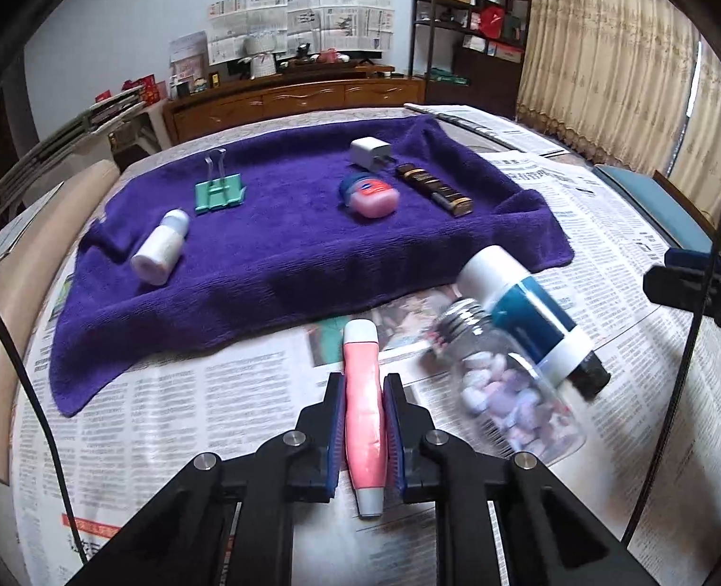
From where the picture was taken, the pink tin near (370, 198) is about 0.194 metres away.
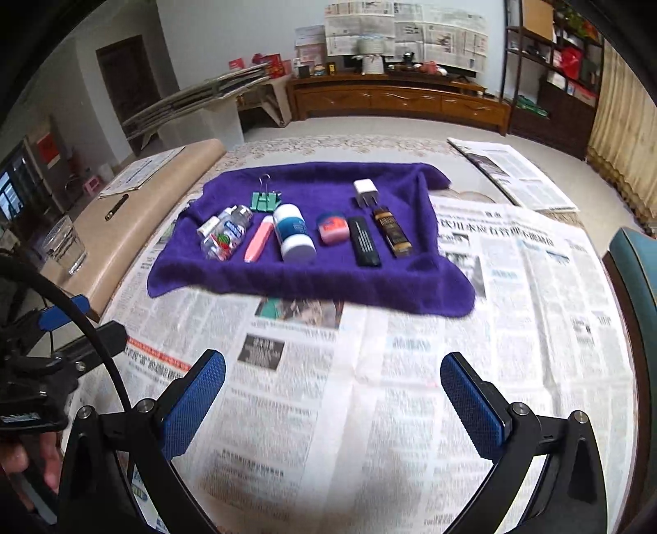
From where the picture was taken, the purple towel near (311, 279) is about 0.233 metres away.
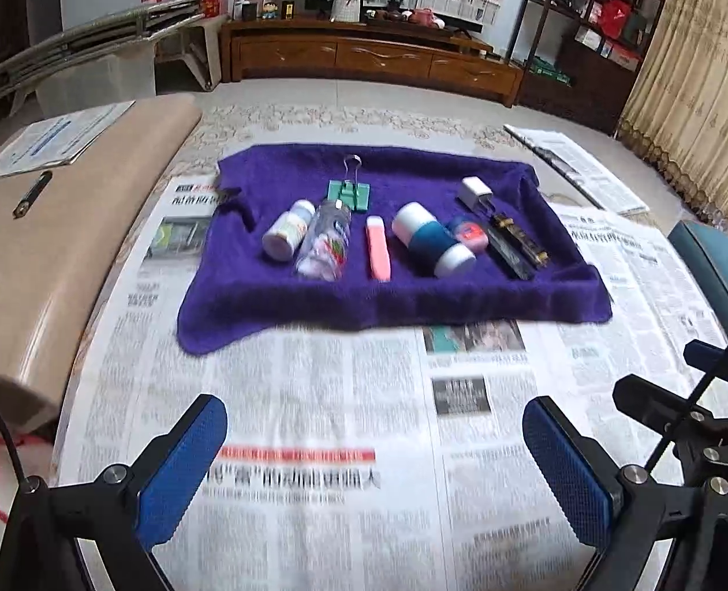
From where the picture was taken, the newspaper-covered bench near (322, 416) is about 0.220 metres away.
